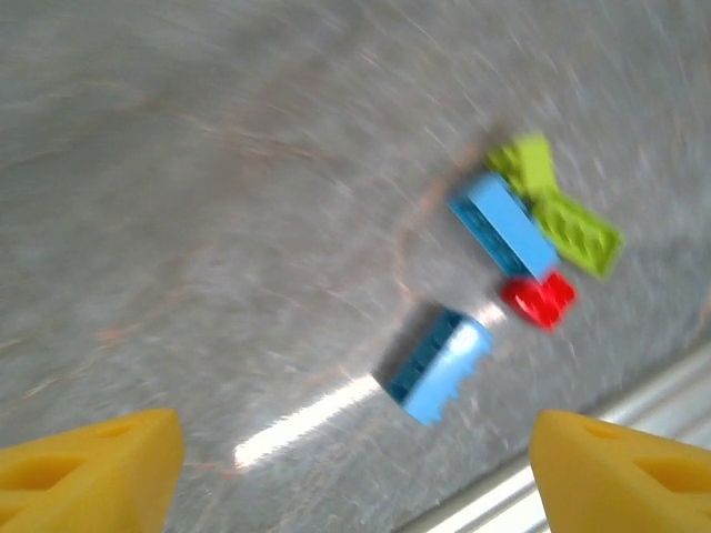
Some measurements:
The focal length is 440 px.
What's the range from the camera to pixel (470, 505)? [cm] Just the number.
27.9

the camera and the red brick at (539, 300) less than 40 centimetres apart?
yes

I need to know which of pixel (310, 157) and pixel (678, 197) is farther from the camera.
pixel (678, 197)

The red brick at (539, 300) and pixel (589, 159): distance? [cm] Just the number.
10.5

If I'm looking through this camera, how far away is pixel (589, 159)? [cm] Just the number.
28.8

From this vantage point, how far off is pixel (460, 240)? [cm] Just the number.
27.1

